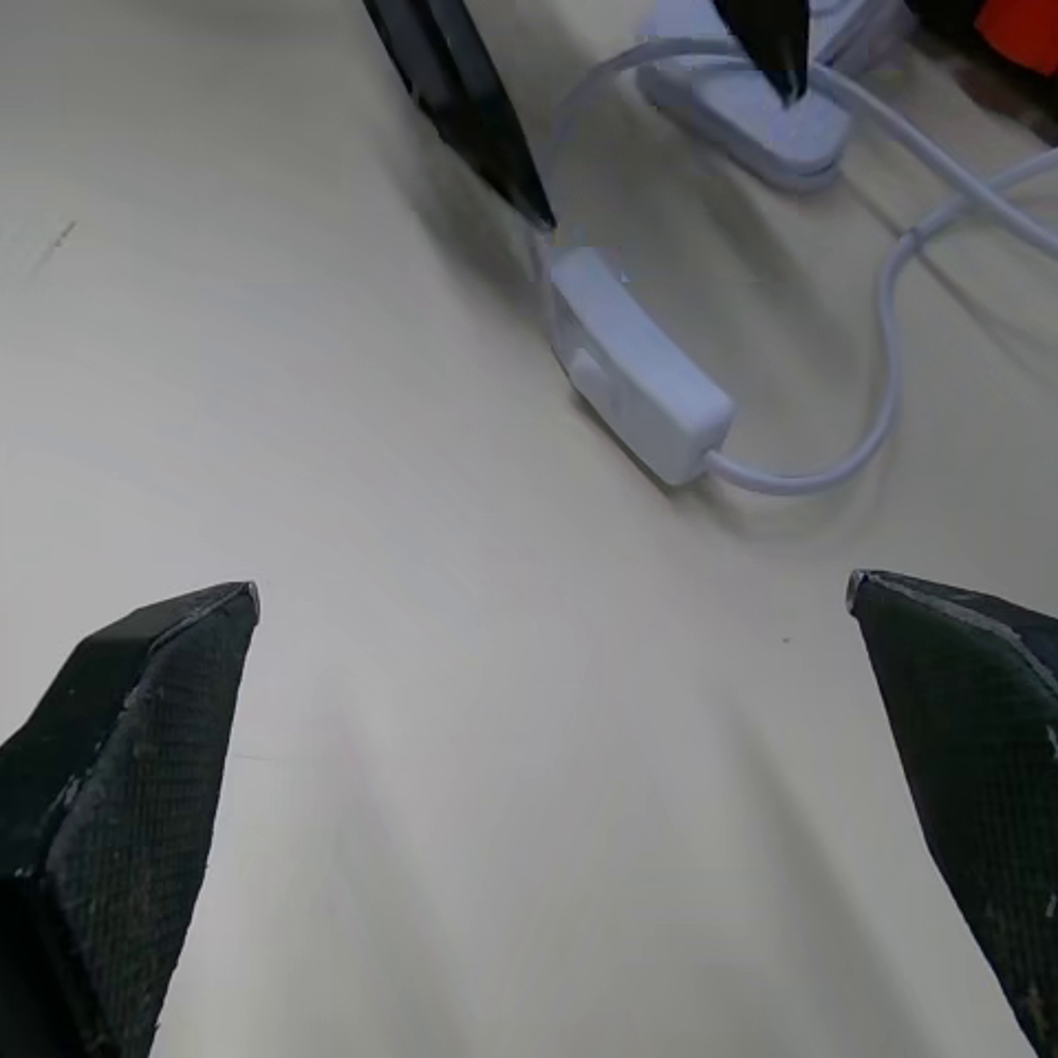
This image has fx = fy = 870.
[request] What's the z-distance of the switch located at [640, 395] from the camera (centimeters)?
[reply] The switch located at [640, 395] sits about 19.5 cm away.
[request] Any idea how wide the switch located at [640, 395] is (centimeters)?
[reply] 2.4 cm
